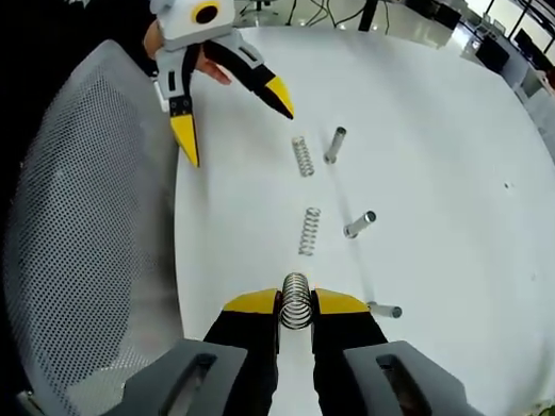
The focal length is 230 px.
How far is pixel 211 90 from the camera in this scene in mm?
326

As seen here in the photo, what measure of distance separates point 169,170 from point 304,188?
19.4cm

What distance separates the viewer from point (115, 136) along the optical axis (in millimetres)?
202

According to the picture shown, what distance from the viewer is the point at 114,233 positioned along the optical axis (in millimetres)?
192

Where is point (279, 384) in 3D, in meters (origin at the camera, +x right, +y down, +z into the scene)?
(0.000, 0.190, 0.187)

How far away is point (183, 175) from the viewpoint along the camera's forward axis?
0.270 metres

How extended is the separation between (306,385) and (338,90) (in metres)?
0.422

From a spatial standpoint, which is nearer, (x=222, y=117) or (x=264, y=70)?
(x=264, y=70)

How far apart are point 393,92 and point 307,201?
29.2 centimetres

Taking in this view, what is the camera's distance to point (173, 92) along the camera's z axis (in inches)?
6.87

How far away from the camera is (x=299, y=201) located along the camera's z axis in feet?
0.855

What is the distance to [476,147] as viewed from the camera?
313 mm

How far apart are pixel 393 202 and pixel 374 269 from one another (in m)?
0.092

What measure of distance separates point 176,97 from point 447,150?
0.411 metres

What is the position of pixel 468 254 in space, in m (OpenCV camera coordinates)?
(0.276, 0.075, 0.237)

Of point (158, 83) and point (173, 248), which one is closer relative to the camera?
point (158, 83)

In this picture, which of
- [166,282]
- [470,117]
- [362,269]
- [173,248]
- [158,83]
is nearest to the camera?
[158,83]

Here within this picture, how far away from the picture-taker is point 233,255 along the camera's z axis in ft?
0.777

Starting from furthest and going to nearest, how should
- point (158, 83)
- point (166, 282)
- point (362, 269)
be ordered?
point (166, 282) → point (362, 269) → point (158, 83)

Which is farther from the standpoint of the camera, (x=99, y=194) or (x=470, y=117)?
(x=470, y=117)

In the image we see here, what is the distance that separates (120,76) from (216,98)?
16.1 centimetres

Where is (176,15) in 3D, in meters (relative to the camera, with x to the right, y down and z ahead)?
(-0.091, -0.164, 0.126)

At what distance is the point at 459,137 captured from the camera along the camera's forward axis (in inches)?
12.46
